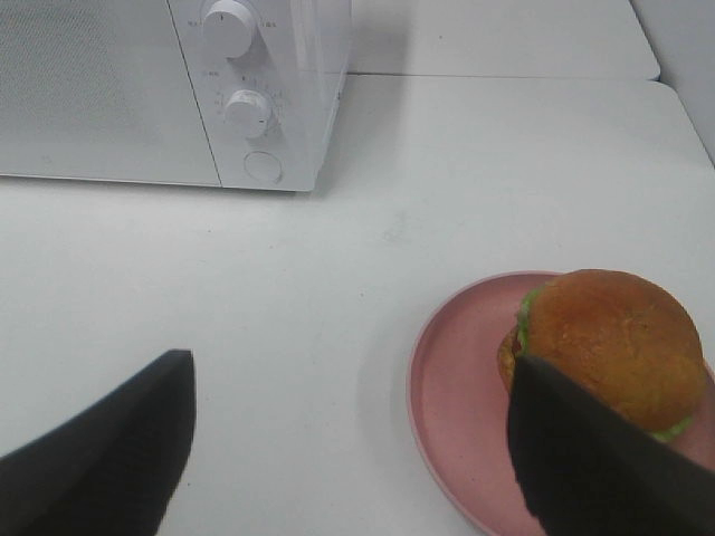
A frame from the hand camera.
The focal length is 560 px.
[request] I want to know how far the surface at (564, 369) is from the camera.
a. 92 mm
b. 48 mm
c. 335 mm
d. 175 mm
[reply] c
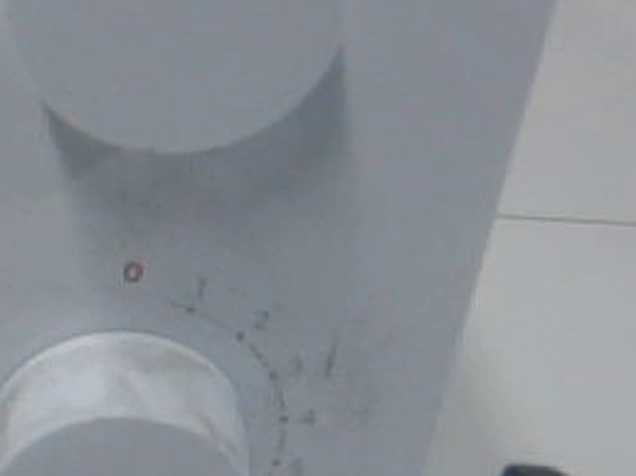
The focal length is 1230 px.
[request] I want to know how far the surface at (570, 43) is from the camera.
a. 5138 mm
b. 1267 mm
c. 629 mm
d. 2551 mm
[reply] c
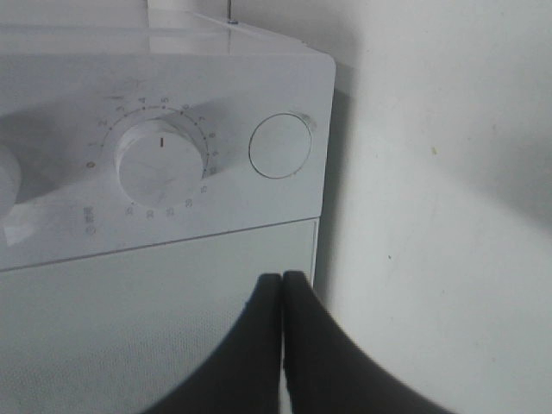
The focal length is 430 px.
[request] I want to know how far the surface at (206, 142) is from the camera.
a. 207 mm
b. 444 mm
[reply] a
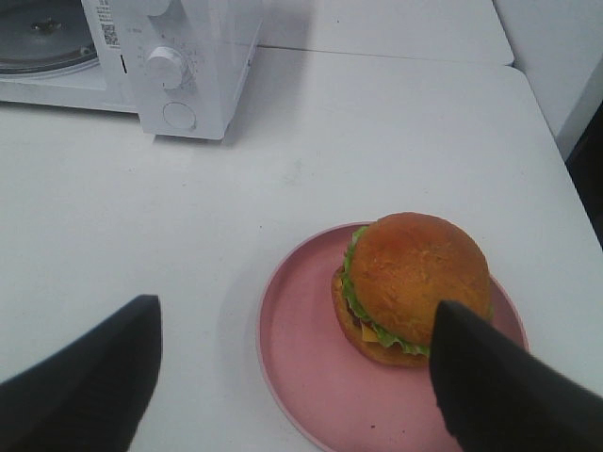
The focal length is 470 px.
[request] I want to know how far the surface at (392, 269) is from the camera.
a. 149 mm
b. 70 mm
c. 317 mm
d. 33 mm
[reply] c
